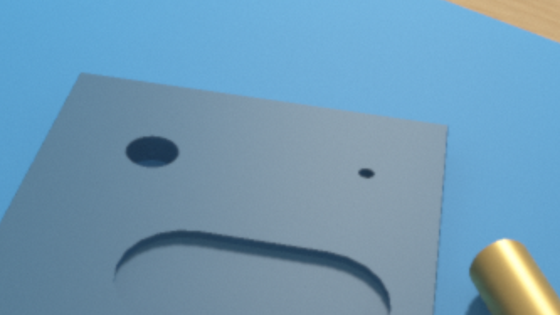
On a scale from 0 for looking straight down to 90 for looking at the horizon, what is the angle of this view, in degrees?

54

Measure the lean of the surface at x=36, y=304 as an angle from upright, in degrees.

90

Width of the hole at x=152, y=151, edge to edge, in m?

0.02

